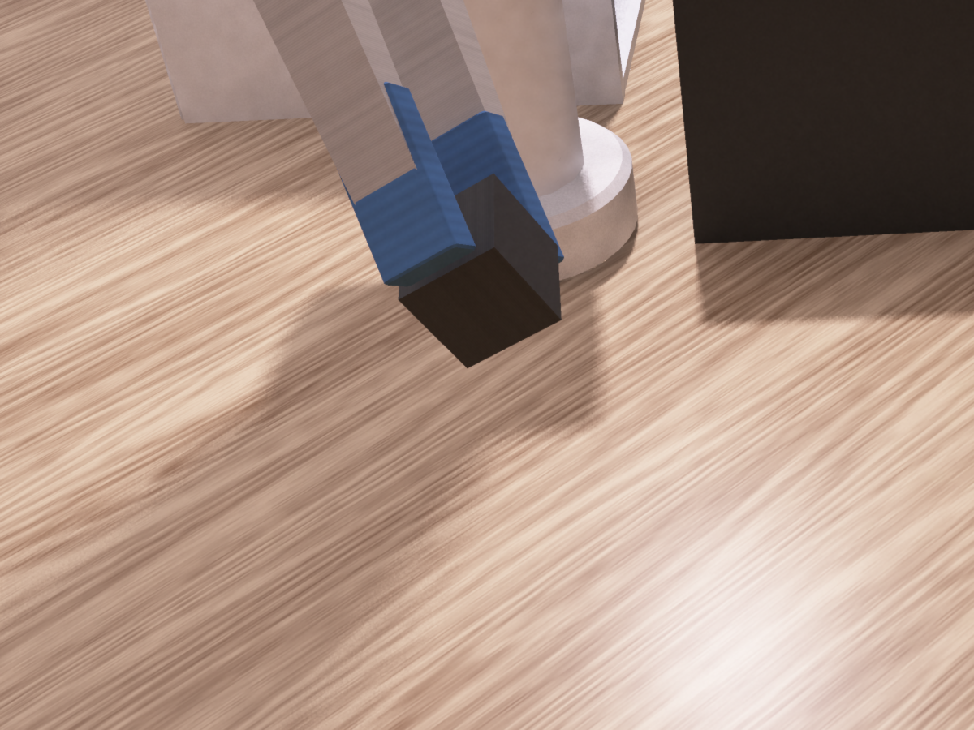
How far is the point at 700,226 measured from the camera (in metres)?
0.73

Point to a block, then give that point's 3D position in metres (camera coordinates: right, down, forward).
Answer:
(491, 279), at (0.001, -0.016, 0.310)

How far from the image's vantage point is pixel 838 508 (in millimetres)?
593

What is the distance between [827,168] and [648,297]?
9.4 cm

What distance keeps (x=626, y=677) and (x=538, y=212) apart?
24.8 centimetres

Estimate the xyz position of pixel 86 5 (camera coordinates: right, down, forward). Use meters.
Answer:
(-0.256, -0.230, 1.049)

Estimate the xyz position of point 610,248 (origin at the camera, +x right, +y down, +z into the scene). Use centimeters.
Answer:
(5.5, -5.2, 73.0)

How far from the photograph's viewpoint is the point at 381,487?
25.20 inches

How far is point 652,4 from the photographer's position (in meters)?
0.93

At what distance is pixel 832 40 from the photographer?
666 mm

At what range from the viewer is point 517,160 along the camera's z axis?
34.4cm

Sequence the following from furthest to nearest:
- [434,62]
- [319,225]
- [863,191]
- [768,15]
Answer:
[319,225]
[863,191]
[768,15]
[434,62]

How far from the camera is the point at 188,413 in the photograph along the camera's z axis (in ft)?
2.28

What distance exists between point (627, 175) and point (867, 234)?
0.11 metres

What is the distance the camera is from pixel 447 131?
345mm

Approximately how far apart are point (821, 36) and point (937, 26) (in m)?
0.04

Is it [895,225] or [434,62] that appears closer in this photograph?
[434,62]

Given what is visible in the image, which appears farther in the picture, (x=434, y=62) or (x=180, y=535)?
(x=180, y=535)
